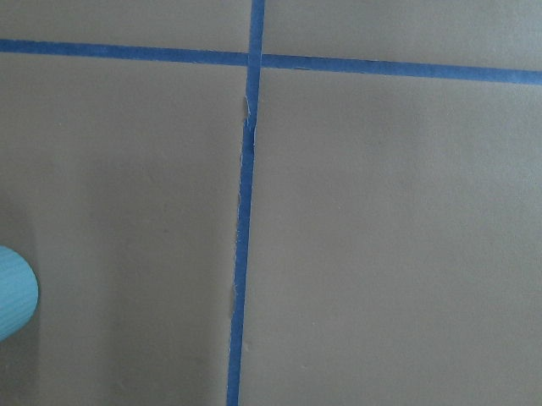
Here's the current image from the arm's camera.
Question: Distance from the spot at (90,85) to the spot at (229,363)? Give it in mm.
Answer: roughly 251 millimeters

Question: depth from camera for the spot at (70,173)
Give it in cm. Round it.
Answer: I'd say 31 centimeters.

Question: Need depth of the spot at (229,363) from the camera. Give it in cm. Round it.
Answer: 32 centimeters.

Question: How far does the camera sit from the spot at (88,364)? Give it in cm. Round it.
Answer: Approximately 33 centimeters.

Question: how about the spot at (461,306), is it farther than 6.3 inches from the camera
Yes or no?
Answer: yes

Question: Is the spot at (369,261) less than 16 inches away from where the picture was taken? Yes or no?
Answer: yes

